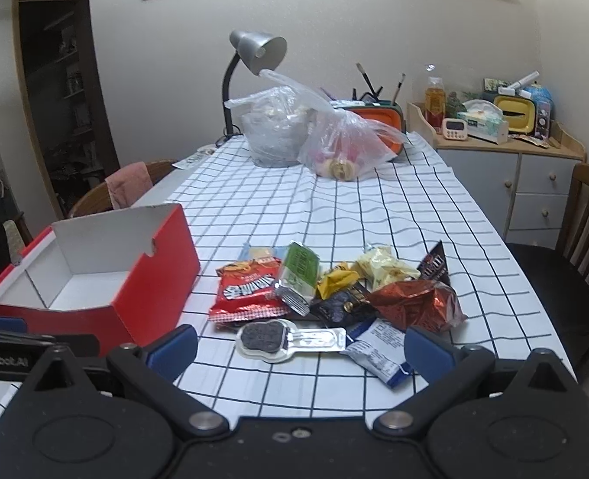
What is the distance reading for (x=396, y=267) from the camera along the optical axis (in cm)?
36.5

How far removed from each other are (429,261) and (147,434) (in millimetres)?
381

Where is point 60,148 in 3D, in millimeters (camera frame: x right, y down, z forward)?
(-2706, -1073, 2908)

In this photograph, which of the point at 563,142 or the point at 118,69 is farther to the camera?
the point at 118,69

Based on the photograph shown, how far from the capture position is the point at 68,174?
285.8 centimetres

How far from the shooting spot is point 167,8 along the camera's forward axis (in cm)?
95.9

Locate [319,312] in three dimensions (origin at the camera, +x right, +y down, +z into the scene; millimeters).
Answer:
(28, 81, 350)

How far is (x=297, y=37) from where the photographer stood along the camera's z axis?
99.7 centimetres

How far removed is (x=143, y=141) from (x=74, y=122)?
250.4 cm

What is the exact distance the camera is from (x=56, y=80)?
2396mm

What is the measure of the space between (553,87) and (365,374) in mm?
1290

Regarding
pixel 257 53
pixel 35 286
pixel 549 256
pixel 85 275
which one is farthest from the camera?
pixel 549 256

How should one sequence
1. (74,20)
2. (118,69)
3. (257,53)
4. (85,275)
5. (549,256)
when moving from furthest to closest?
(74,20)
(118,69)
(549,256)
(257,53)
(85,275)

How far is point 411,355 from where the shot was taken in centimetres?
11.7

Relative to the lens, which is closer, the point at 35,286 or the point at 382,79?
the point at 35,286

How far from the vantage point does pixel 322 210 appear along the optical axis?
58.1 centimetres

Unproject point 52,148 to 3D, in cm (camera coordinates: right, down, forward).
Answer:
(-275.0, -106.5, 279.6)

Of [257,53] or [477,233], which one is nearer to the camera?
[477,233]

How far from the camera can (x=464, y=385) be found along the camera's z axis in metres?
0.065

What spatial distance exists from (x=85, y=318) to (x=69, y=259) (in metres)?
0.313

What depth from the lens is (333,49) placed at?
1006mm

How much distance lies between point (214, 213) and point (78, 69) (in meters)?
3.108

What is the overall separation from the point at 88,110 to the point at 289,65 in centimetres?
267.5
